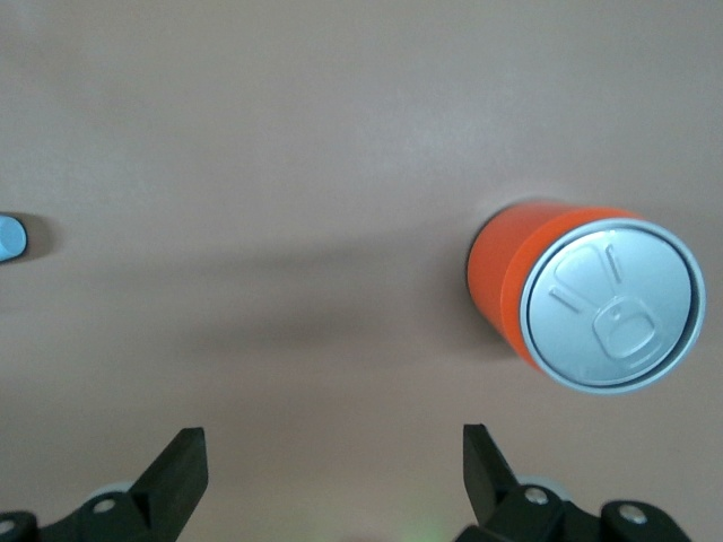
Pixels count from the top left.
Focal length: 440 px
- From the wrist camera's point of view, how high or low is the can relative to the gripper's aim in cm? Return JSON. Use signs: + is down.
- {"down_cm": -1.1}
- Estimate the left/right move needed to align the gripper with the can. Measure in cm. Return JSON. Use signs: + is right.
- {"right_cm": 21.1}
- how far away is the can from the camera in this shot
Measure in cm. Return JSON.
- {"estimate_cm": 39.8}
